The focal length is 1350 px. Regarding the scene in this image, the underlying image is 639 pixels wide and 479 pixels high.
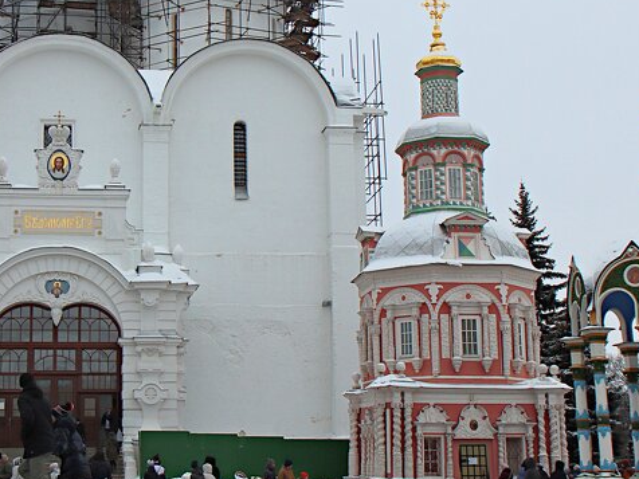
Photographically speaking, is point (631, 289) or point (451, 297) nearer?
point (631, 289)

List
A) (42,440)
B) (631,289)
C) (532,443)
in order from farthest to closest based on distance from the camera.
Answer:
(532,443)
(631,289)
(42,440)

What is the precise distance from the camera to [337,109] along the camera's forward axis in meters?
34.7

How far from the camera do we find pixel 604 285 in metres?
21.0

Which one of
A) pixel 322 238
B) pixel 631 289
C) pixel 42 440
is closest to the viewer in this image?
pixel 42 440

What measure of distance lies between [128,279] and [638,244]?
12.9m

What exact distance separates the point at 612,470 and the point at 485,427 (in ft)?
25.0

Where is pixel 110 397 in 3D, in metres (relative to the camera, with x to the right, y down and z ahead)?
(-4.79, 3.64, 30.91)

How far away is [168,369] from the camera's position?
30047 millimetres

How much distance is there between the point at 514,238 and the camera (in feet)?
98.9

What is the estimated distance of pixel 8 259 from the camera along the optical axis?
29592 mm

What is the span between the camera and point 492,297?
2875 cm

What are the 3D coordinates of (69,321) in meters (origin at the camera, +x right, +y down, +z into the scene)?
(-5.74, 1.89, 30.78)

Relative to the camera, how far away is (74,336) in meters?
30.8

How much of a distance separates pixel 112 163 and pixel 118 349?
4407 mm

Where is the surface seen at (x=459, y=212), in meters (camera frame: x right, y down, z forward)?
(3.01, -0.59, 29.83)

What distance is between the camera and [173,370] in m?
30.1

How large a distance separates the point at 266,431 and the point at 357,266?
15.2 feet

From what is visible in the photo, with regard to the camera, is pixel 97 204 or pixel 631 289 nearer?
pixel 631 289

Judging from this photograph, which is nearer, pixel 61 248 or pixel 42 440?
pixel 42 440

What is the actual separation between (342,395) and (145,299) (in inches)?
222

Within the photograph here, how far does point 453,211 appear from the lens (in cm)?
3027

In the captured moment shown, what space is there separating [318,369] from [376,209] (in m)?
5.62
